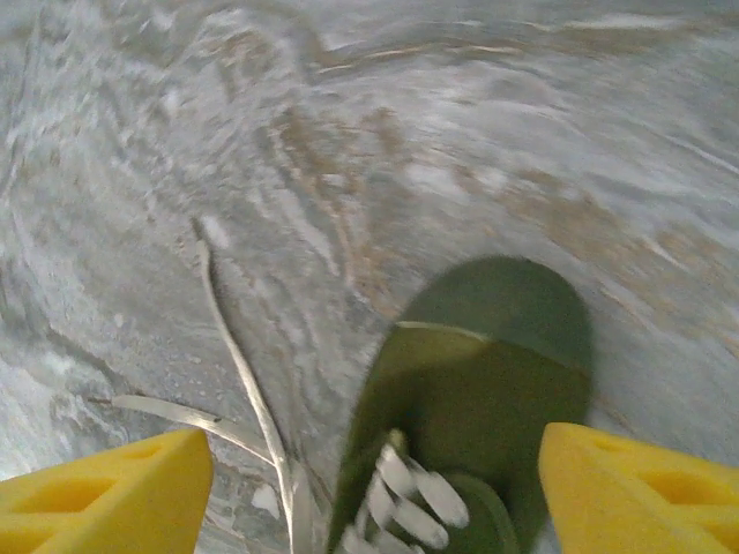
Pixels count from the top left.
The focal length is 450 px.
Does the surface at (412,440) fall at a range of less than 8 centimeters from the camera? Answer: no
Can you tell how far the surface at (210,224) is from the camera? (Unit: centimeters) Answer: 31
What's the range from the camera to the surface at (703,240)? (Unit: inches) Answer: 8
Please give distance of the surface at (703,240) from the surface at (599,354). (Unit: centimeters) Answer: 7
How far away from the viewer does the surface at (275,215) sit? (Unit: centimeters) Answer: 29
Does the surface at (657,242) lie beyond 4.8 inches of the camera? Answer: yes
